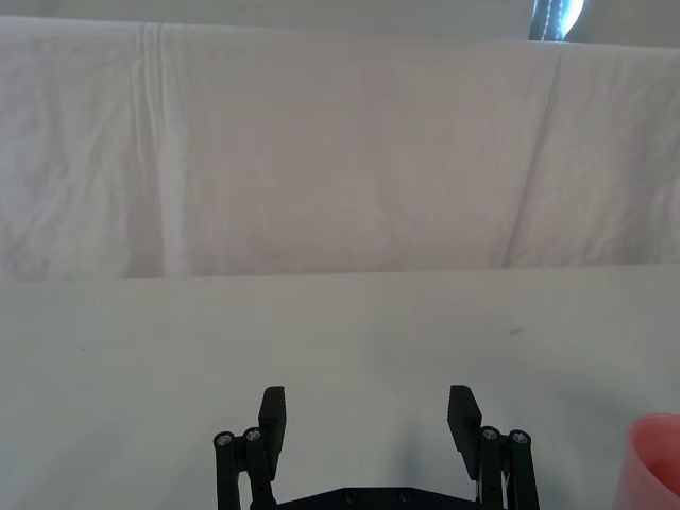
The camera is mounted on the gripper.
What's the depth to pixel column 539, row 481? In centimetres, please. Return JSON.
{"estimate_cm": 29.4}
What's the depth to pixel column 12, row 237? In centimetres, please. Return JSON.
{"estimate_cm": 55.3}
What's the depth to pixel column 576, row 50? In centimetres, please. Return JSON.
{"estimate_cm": 53.0}
What's the depth to pixel column 402, row 236? In centimetres, please. Return JSON.
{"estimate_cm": 62.1}
What's the depth to pixel column 435, row 362? In centimetres, please. Return JSON.
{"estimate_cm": 40.6}
What's the depth to pixel column 567, row 360? In centimetres, please. Return JSON.
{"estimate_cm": 41.5}
